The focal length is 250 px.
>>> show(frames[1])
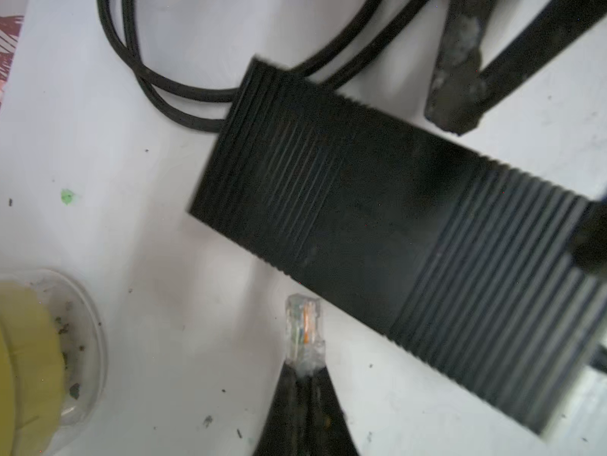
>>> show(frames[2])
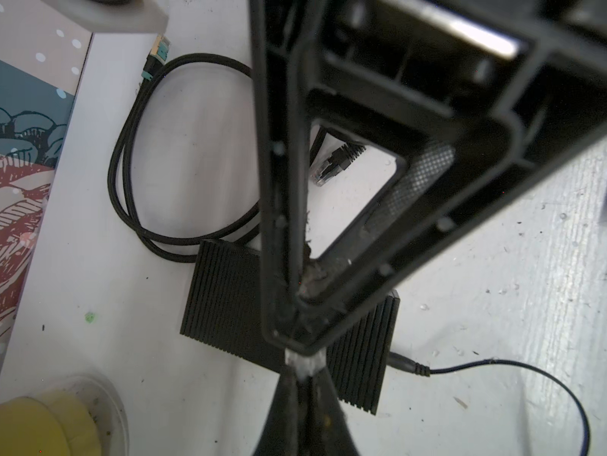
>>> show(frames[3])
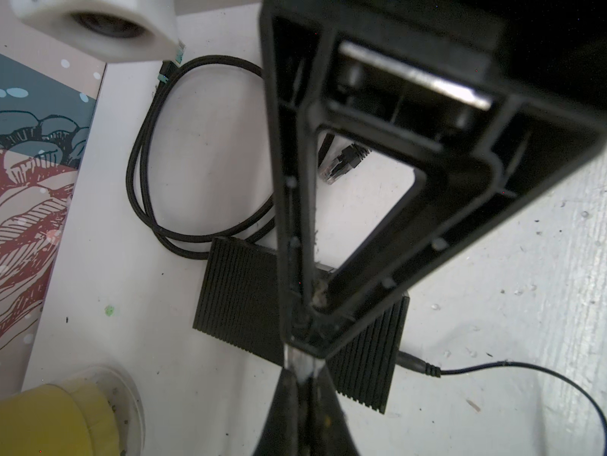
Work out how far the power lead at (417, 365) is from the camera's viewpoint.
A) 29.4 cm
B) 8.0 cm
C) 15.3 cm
C

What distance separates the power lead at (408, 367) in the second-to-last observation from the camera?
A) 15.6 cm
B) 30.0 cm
A

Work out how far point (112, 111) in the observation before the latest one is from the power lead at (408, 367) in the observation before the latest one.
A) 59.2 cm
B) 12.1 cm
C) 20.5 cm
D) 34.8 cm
D

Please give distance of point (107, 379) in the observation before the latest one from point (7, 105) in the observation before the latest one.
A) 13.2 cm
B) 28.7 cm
B

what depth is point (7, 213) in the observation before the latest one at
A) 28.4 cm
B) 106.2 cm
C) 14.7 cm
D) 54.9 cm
A

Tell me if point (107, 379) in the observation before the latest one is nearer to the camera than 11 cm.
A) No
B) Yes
A

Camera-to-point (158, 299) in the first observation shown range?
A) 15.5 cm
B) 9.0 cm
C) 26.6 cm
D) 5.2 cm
A

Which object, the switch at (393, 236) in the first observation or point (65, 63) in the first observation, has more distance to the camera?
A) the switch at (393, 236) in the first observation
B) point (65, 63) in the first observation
B

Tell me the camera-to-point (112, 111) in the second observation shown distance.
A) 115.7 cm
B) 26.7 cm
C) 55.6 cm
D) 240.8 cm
B

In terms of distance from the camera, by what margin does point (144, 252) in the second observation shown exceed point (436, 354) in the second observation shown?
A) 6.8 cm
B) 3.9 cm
A

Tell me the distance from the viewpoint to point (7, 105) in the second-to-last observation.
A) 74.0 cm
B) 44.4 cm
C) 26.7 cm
C

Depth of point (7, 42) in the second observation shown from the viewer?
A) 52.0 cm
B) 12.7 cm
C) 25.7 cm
C

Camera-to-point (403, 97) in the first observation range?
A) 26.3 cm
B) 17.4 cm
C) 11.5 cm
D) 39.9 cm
C

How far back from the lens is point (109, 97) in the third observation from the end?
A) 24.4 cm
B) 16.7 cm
B

